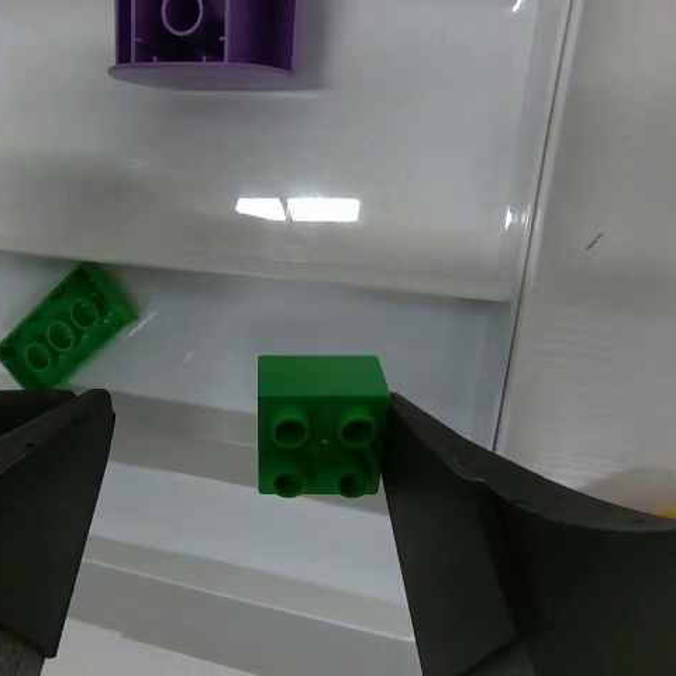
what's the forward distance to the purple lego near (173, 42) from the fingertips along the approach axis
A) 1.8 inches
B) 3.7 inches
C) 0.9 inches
B
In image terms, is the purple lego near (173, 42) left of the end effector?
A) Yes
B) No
A
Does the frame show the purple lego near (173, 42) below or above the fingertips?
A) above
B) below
A
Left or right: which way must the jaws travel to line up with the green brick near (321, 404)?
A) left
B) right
B
